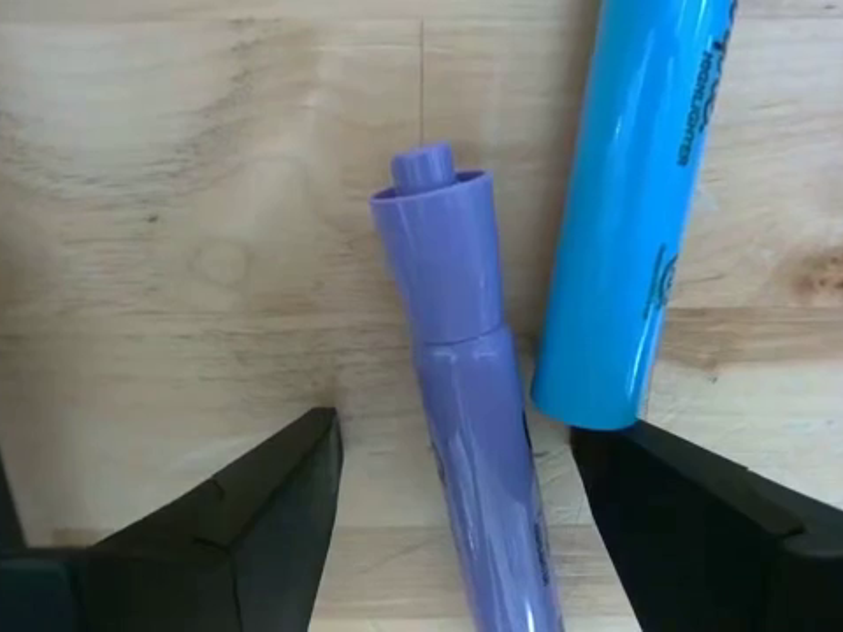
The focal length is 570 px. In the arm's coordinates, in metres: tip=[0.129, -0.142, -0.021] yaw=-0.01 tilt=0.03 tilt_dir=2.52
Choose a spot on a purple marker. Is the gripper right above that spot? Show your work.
Purple marker: at (461, 380)
Spot straight below the gripper: (452, 420)
Gap right in the picture ≈ -0.001 m
Gap up in the picture ≈ 0.020 m
Picture right, in the arm's axes = (cos(yaw), sin(yaw)) = (cos(-0.01), sin(-0.01)) = (1.000, -0.010)
Picture up, in the arm's axes = (-sin(yaw), cos(yaw)) = (0.010, 1.000)
Move = gap right · picture right + gap up · picture up = -0.001 · (1.000, -0.010) + 0.020 · (0.010, 1.000) = (-0.001, 0.020) m
New position = tip + move = (0.129, -0.142) + (-0.001, 0.020) = (0.128, -0.122) m
Length of the move = √((-0.001)² + 0.020²) = 0.02002 m
Lined up (within 0.02 m)? 0.02002 ≥ 0.02, so no
